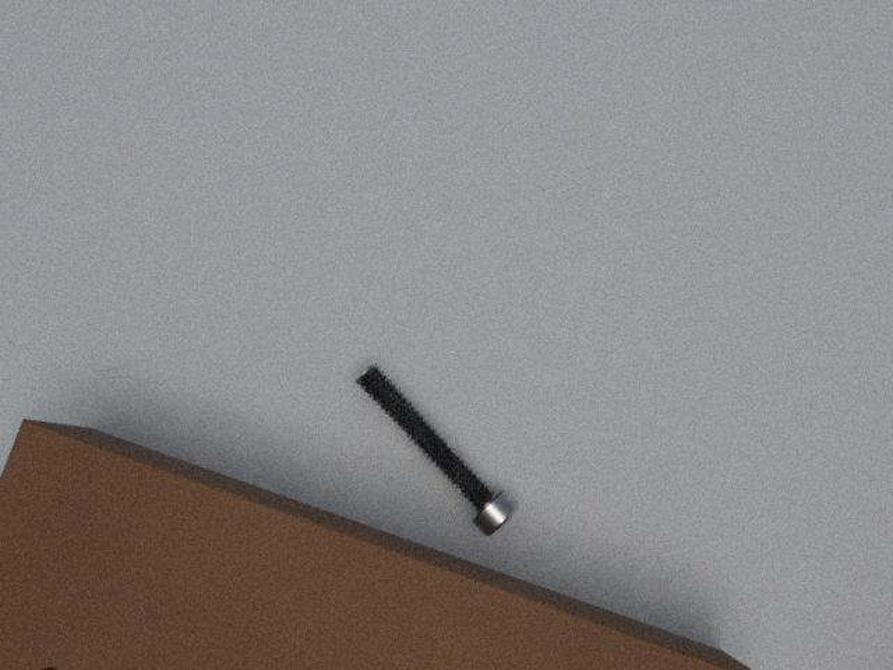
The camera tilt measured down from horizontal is 83 degrees.
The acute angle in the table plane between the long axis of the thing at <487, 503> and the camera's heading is 43 degrees.
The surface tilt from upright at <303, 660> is 90 degrees.
